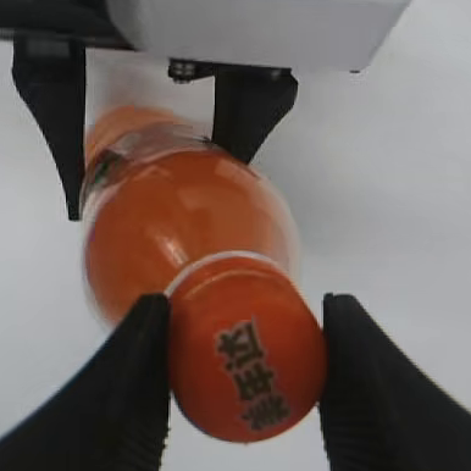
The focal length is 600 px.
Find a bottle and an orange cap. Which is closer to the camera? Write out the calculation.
Bottle: at (187, 226), depth ≈ 14.4 cm
Orange cap: at (247, 342), depth ≈ 10.5 cm
Compare the depths: 10.5 < 14.4
Closer: orange cap
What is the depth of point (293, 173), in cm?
34.9
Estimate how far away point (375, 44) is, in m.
0.147
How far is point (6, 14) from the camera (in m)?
0.201
